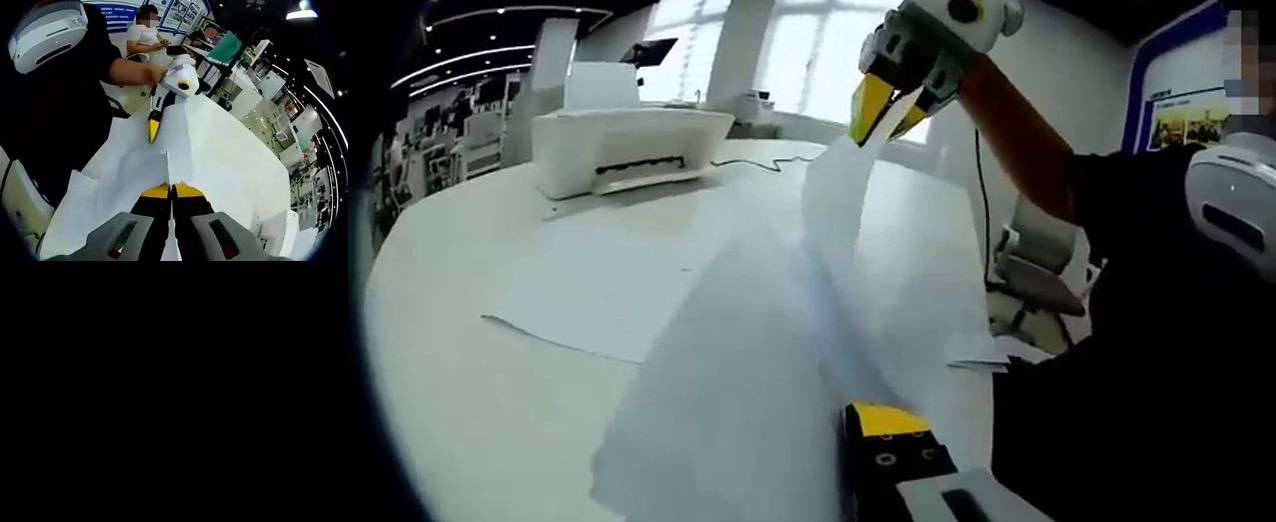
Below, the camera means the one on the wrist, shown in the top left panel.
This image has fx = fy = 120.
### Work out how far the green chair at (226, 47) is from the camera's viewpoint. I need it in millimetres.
581 mm

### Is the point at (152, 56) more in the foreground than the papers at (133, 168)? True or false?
false

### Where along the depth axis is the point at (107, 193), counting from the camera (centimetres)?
19.6 cm

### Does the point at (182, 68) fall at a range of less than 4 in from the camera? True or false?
false

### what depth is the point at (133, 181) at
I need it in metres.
0.225 m

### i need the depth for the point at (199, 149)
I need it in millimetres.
368 mm

